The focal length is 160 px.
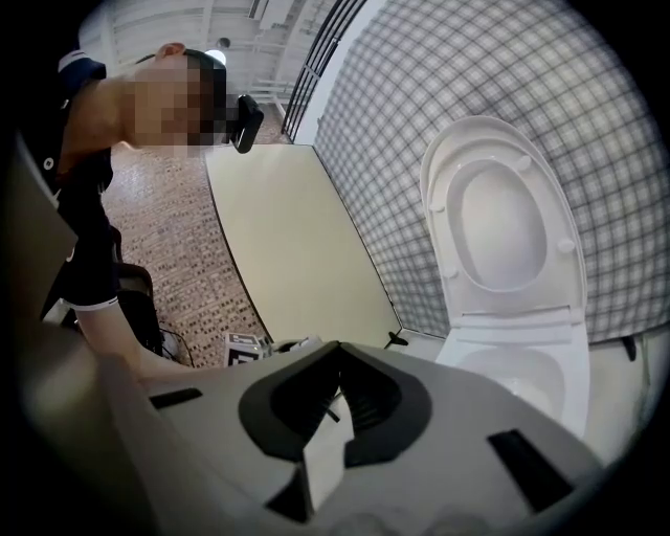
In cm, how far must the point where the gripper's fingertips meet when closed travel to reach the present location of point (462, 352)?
42.9

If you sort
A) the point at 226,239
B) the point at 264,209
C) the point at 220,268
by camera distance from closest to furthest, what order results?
1. the point at 226,239
2. the point at 264,209
3. the point at 220,268

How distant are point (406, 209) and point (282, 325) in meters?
0.890

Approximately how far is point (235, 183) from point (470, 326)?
1.278 metres

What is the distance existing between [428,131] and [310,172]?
0.871 m

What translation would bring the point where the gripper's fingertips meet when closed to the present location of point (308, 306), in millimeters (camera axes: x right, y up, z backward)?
(-160, -169, -798)

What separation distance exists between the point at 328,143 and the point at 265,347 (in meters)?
1.287

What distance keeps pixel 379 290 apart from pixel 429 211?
0.845 metres

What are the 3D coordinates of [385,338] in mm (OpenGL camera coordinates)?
(368, -529, -1104)

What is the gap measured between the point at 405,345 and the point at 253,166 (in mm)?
1610

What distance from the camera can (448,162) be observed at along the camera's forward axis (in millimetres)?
308

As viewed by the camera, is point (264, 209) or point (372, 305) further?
point (372, 305)

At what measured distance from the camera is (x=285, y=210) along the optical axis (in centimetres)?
93.7

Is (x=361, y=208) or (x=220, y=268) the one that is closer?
(x=361, y=208)

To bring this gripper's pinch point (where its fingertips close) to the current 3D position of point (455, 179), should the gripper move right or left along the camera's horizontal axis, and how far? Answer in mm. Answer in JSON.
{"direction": "right", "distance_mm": 307}

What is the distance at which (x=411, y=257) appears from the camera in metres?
0.824

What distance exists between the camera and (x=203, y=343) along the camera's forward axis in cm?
162.7

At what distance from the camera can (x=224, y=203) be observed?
2.482 feet

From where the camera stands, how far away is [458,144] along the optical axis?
0.896ft

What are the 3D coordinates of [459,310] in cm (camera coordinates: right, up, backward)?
(35.8, -12.4, -38.9)

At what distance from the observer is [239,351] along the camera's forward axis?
214mm

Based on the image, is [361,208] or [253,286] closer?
[253,286]

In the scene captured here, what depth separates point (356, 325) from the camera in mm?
1022

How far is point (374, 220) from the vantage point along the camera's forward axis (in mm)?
970

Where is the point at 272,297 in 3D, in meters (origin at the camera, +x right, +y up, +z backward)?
(-0.349, -0.161, -0.819)

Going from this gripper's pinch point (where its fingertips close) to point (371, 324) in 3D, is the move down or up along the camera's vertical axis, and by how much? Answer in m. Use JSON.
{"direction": "down", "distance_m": 0.343}

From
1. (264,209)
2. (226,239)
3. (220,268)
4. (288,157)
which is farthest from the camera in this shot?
(220,268)
